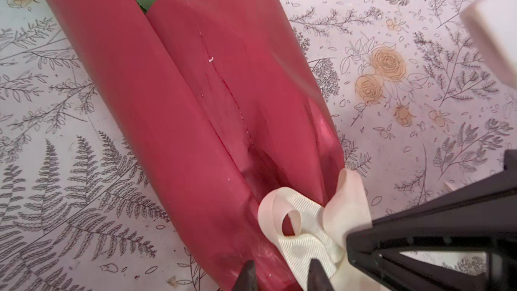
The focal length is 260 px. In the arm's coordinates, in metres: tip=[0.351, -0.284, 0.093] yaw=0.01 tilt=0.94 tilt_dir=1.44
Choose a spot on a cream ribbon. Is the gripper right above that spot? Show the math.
Cream ribbon: at (321, 226)
Where the gripper would land: (268, 271)
Offset right in the image ≈ 0.028 m
Offset up in the image ≈ 0.020 m
Image right, in the arm's axes = (cos(yaw), sin(yaw)) = (cos(0.01), sin(0.01)) = (1.000, 0.010)
Image up, in the arm's axes = (-sin(yaw), cos(yaw)) = (-0.010, 1.000)
Move = offset right × image right + offset up × image up = 0.028 × (1.000, 0.010) + 0.020 × (-0.010, 1.000) = (0.028, 0.020) m
Target = tip + move = (0.351, -0.284) + (0.028, 0.020) = (0.379, -0.264) m
Length of the move = √(0.028² + 0.020²) = 0.034 m
Lined up (within 0.02 m)? 0.034 ≥ 0.02, so no
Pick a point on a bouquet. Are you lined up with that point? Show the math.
Bouquet: at (211, 95)
Where the gripper would land: (268, 271)
Offset right in the image ≈ -0.037 m
Offset up in the image ≈ 0.089 m
Image right, in the arm's axes = (cos(yaw), sin(yaw)) = (cos(0.01), sin(0.01)) = (1.000, 0.010)
Image up, in the arm's axes = (-sin(yaw), cos(yaw)) = (-0.010, 1.000)
Move = offset right × image right + offset up × image up = -0.037 × (1.000, 0.010) + 0.089 × (-0.010, 1.000) = (-0.038, 0.089) m
Target = tip + move = (0.351, -0.284) + (-0.038, 0.089) = (0.313, -0.195) m
Length of the move = √((-0.038)² + 0.089²) = 0.097 m
Lined up (within 0.02 m)? 0.097 ≥ 0.02, so no
